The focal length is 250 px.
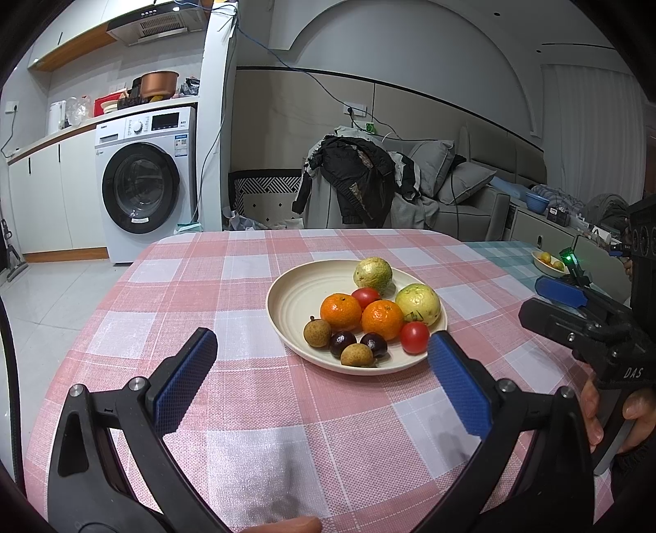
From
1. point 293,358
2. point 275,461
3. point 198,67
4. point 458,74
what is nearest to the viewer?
point 275,461

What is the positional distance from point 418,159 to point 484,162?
1212mm

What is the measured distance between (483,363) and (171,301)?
1.189 ft

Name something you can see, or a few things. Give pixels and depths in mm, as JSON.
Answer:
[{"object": "cream plate", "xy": [295, 303], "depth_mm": 286}, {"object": "pink checked tablecloth", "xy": [230, 287], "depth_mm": 313}, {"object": "washing machine", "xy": [143, 184], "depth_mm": 1152}]

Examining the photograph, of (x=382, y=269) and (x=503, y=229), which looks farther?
(x=503, y=229)

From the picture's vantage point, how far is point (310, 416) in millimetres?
161

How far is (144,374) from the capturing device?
0.165m

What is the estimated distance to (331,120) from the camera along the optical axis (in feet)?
5.748

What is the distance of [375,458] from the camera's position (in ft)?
0.423

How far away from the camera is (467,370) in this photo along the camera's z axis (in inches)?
2.65

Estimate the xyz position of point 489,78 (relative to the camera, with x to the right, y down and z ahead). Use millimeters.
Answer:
(1956, -2068, 1866)

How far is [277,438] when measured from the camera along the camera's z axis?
0.140 meters

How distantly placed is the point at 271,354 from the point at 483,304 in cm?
30.1

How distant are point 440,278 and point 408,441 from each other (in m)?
0.292

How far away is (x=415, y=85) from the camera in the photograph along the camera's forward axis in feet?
5.797

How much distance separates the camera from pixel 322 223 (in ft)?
4.295

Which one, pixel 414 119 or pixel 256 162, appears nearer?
pixel 256 162

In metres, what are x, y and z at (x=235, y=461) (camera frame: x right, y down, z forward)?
(-0.057, 0.134, 0.118)
